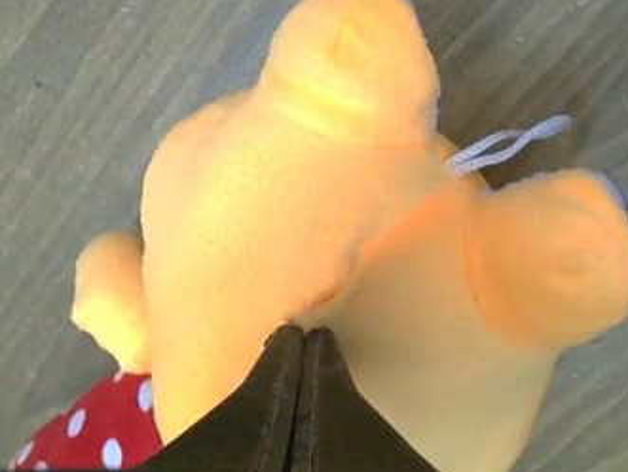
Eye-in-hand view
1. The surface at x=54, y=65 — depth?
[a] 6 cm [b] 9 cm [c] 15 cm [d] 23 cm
d
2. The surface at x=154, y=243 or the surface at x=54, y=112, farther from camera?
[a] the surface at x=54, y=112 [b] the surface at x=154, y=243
a
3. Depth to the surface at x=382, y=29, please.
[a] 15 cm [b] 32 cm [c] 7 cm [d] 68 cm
a
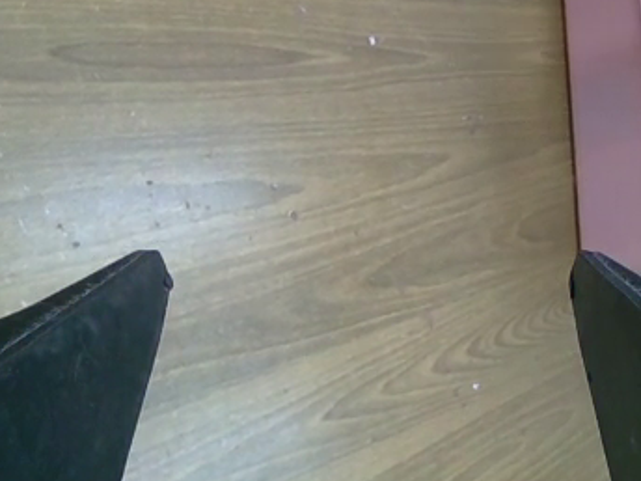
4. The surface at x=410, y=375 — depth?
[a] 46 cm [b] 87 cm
a
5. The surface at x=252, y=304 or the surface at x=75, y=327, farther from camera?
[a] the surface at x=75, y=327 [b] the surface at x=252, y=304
b
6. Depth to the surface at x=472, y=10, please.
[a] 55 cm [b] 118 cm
a
